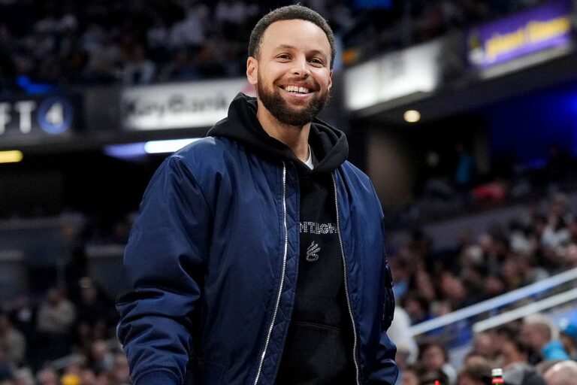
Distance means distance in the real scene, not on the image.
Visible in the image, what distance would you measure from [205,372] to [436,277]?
17006 mm

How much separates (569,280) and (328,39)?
1146 centimetres

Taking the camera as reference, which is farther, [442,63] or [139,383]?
[442,63]

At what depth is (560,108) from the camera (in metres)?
30.5

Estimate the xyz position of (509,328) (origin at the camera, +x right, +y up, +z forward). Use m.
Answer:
(1.63, -1.01, 14.24)

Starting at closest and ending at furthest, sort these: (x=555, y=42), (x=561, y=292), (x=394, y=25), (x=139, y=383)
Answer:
(x=139, y=383) → (x=561, y=292) → (x=555, y=42) → (x=394, y=25)

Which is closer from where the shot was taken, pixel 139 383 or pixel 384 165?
pixel 139 383

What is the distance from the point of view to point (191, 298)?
13.8ft

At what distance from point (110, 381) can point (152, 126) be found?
12659mm

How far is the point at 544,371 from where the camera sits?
913 cm

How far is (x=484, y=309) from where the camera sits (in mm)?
16197

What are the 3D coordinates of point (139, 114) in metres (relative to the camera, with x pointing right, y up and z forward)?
(-2.45, 1.28, 31.71)

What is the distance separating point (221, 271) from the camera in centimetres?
427

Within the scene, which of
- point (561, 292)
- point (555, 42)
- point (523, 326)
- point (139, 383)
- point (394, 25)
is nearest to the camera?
point (139, 383)

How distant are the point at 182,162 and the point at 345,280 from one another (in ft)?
1.55

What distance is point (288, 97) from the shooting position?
4593 millimetres

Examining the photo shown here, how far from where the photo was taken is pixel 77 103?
105 ft

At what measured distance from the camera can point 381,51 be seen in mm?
28538

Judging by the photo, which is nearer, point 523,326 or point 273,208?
point 273,208

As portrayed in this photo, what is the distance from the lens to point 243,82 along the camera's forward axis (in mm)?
30875

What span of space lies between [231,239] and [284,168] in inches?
12.9

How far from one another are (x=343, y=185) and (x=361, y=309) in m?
0.40

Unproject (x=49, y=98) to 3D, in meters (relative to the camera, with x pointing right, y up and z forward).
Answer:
(-3.99, 1.56, 32.10)
